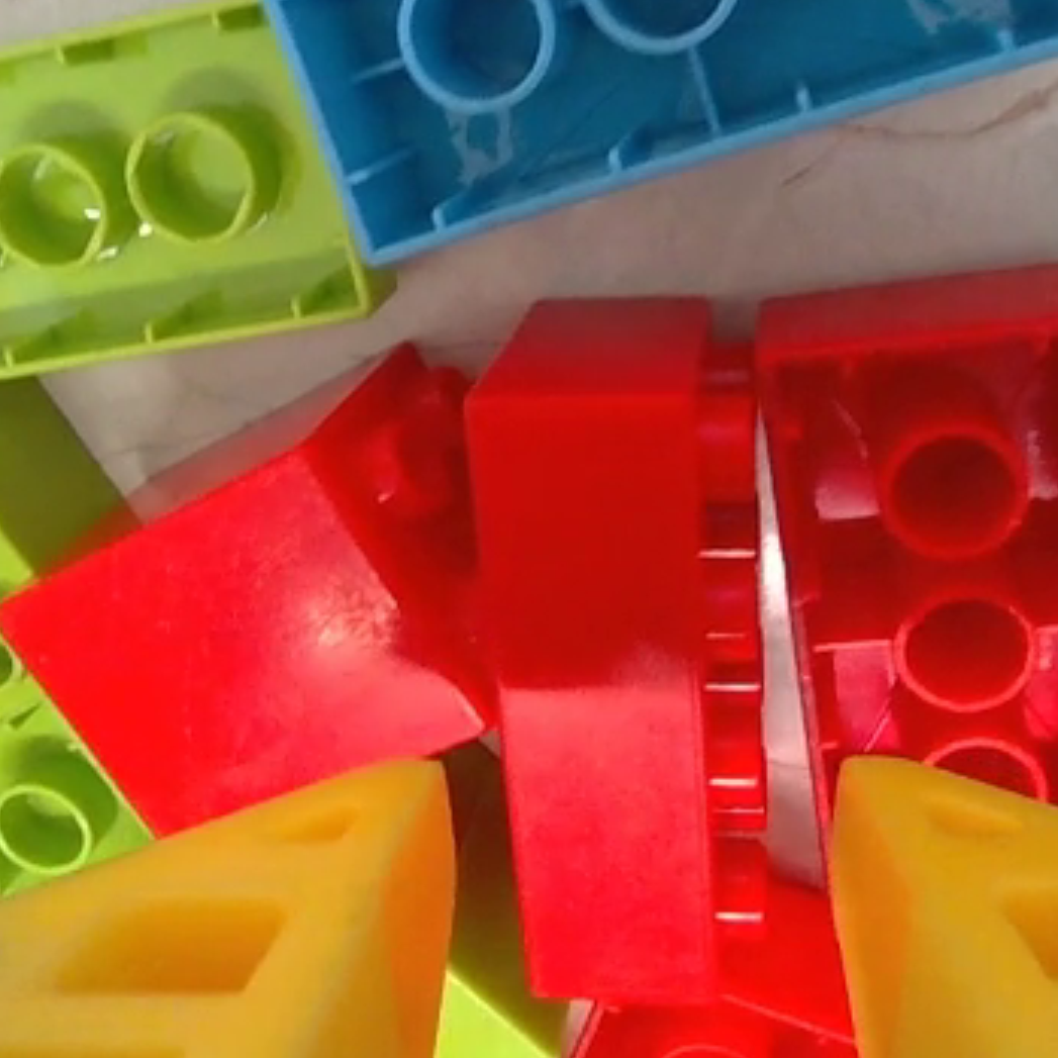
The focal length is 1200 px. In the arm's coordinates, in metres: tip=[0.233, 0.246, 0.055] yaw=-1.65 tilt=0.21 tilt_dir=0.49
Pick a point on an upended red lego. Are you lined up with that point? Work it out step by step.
Upended red lego: pixel (953, 419)
Spot straight below the gripper: (654, 724)
Offset right in the image ~ 0.025 m
Offset up in the image ~ 0.026 m
Image right, in the arm's axes = (cos(yaw), sin(yaw)) = (cos(-1.65), sin(-1.65)) = (-0.079, -0.997)
Image up, in the arm's axes = (-sin(yaw), cos(yaw)) = (0.997, -0.079)
Move = offset right * image right + offset up * image up = 0.025 * (-0.079, -0.997) + 0.026 * (0.997, -0.079) = (0.024, -0.027) m
Target = tip + move = (0.233, 0.246) + (0.024, -0.027) = (0.257, 0.219) m
Length of the move = sqrt(0.024**2 + (-0.027)**2) = 0.036 m
Lined up (within 0.02 m)? 0.036 >= 0.02, so no
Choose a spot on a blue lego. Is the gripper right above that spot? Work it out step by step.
Blue lego: pixel (710, 4)
Spot straight below the gripper: (654, 724)
Offset right in the image ~ 0.003 m
Offset up in the image ~ 0.061 m
Image right, in the arm's axes = (cos(yaw), sin(yaw)) = (cos(-1.65), sin(-1.65)) = (-0.079, -0.997)
Image up, in the arm's axes = (-sin(yaw), cos(yaw)) = (0.997, -0.079)
Move = offset right * image right + offset up * image up = 0.003 * (-0.079, -0.997) + 0.061 * (0.997, -0.079) = (0.061, -0.008) m
Target = tip + move = (0.233, 0.246) + (0.061, -0.008) = (0.294, 0.238) m
Length of the move = sqrt(0.061**2 + (-0.008)**2) = 0.062 m
Lined up (within 0.02 m)? 0.062 >= 0.02, so no
